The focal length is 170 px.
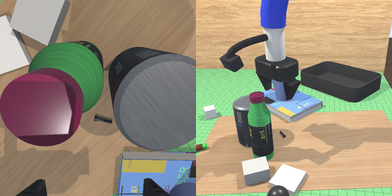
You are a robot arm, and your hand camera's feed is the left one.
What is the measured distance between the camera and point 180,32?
19.6 cm

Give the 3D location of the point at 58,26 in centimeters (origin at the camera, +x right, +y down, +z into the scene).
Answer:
(-4.3, -7.8, 18.5)

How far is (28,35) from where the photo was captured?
176mm

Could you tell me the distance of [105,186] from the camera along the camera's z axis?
0.280 m

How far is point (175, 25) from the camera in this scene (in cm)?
19.3

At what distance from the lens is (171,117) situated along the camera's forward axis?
113 millimetres

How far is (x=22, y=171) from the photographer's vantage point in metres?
0.271

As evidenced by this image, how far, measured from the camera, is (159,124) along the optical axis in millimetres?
115

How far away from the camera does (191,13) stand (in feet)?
0.617

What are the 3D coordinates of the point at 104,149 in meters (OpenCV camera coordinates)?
(0.011, 0.080, 0.255)

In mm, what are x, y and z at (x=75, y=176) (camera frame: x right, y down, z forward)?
(-37, 129, 273)

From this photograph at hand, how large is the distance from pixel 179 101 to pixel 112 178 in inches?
8.37

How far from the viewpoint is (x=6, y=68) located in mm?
206

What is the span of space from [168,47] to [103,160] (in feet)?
0.628

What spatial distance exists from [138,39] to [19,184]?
0.945 feet
